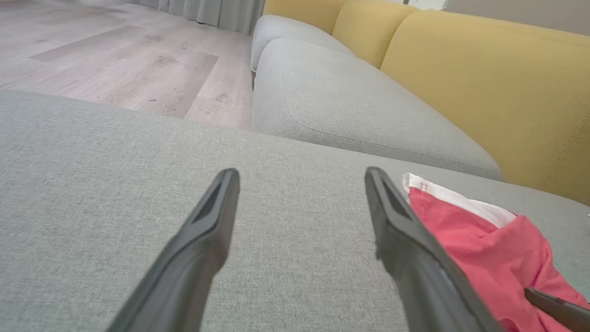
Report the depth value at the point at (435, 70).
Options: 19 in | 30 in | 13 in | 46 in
46 in
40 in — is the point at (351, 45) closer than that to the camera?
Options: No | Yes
No
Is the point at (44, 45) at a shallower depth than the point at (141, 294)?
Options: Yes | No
No
